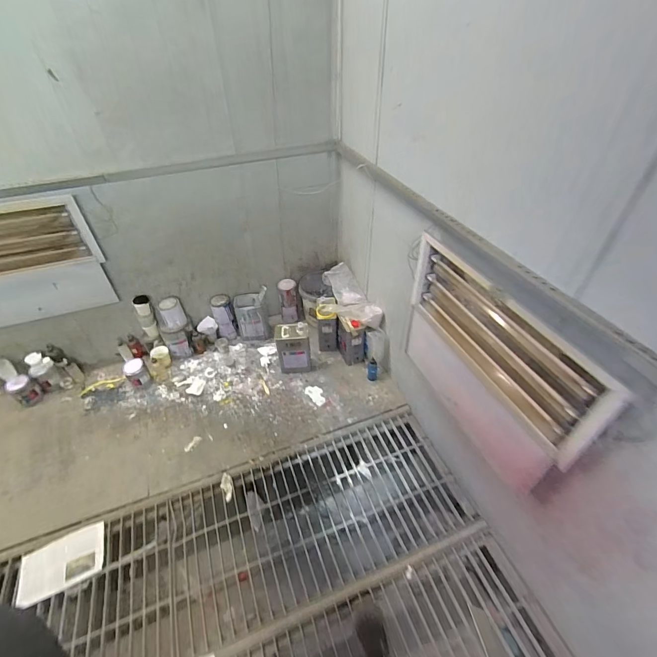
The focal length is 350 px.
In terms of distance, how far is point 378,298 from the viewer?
5.665ft

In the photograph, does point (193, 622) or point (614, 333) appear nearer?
point (614, 333)

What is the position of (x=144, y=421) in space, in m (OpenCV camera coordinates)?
(-0.864, 0.439, 1.654)

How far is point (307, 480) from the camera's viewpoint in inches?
57.82

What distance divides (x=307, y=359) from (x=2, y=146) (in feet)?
4.603

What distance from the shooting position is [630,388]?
2.247 feet

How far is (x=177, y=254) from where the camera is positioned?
1.732 meters

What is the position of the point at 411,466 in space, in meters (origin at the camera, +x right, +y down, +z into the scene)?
(0.357, 0.596, 1.515)

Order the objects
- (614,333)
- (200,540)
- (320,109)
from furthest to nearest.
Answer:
(320,109) → (200,540) → (614,333)

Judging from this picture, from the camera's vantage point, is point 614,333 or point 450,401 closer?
point 614,333

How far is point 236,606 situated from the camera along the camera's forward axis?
1.169 meters

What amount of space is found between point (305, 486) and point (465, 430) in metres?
0.690

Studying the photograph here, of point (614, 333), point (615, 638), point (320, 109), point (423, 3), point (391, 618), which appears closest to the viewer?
point (614, 333)

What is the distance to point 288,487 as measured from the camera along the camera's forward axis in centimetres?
145.7

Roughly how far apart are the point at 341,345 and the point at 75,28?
1.553 meters

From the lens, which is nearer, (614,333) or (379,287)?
(614,333)

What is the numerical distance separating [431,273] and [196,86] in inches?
44.36

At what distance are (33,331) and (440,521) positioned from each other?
197.6 centimetres

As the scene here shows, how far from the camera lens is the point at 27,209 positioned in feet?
4.430

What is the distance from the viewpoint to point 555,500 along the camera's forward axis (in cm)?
94.4

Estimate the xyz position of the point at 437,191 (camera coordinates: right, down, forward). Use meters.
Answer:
(0.340, -0.430, 1.100)

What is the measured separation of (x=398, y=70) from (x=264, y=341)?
4.532ft

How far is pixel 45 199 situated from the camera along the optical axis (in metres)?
1.337
